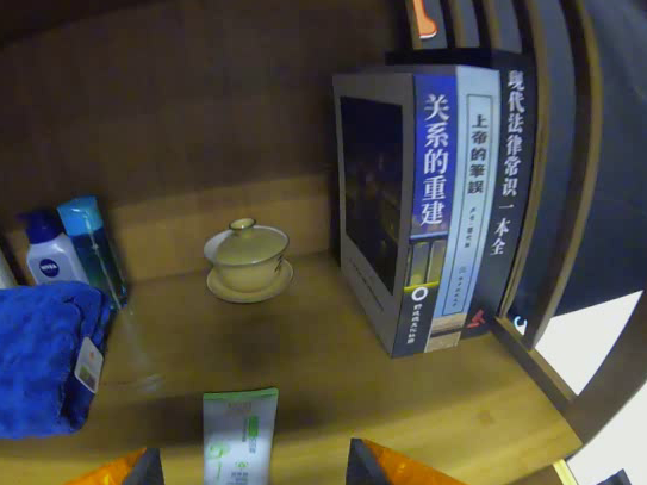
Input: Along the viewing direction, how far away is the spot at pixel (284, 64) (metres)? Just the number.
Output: 0.383
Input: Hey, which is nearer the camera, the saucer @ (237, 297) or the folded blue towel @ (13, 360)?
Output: folded blue towel
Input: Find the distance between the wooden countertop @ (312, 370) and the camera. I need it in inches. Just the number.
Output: 12.1
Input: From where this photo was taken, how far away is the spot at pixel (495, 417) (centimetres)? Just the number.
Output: 25.2
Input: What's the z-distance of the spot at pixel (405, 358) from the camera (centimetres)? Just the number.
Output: 32.0
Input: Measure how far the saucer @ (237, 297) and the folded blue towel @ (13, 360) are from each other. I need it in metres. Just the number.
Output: 0.231
